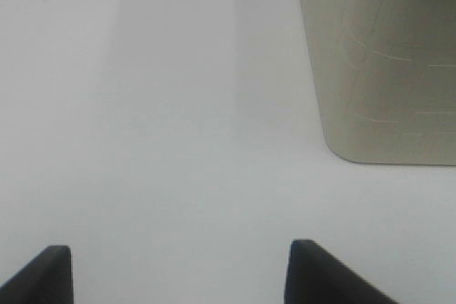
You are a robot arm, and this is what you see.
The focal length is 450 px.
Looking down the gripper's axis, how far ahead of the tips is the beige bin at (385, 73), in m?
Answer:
Approximately 0.227 meters.
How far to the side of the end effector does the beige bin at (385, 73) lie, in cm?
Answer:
15.6 centimeters right.
